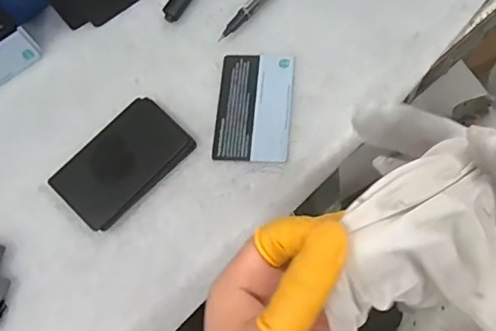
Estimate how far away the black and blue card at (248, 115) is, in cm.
35.2
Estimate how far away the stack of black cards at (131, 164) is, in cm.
33.9
